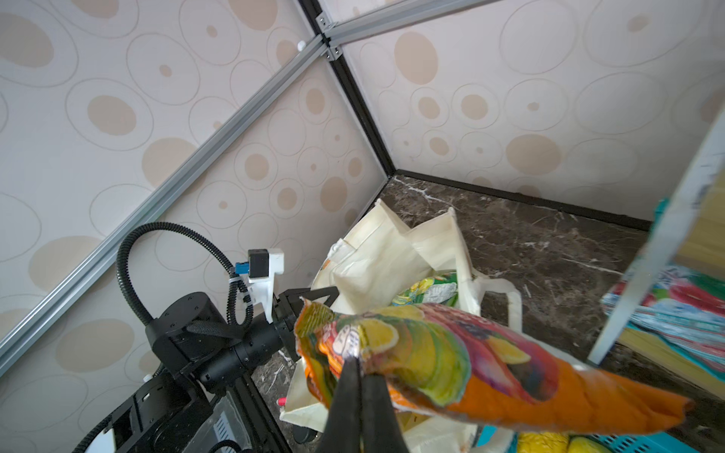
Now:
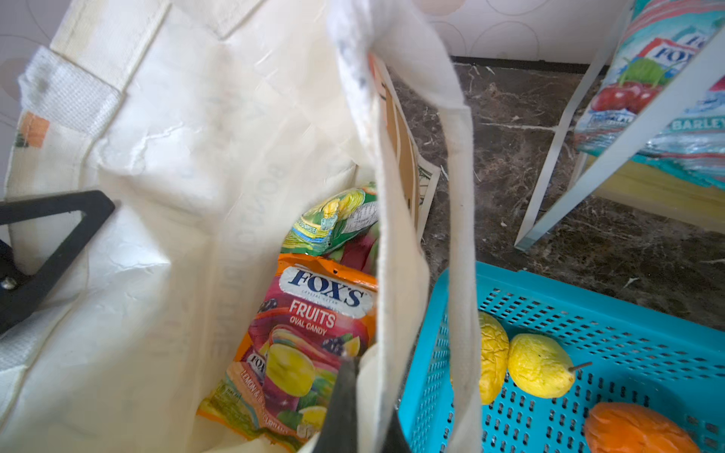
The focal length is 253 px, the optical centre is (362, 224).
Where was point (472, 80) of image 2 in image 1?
[557, 222]
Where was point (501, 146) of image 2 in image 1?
[579, 280]
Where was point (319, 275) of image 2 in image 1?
hidden
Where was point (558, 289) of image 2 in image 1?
hidden
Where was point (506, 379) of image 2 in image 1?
out of view
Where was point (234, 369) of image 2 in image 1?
hidden
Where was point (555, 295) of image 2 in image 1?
hidden
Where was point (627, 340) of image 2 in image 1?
out of view
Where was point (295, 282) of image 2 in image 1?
hidden
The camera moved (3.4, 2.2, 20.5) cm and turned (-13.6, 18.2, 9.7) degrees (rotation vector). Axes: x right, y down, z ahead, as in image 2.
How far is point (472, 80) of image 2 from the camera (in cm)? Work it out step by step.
In image 1: (557, 222)
Lens distortion: small, but non-square pixels can throw off triangulation
Depth by eye ≈ 40.9 cm
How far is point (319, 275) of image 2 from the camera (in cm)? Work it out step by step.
In image 1: hidden, so can't triangulate
Depth by eye ≈ 25.9 cm
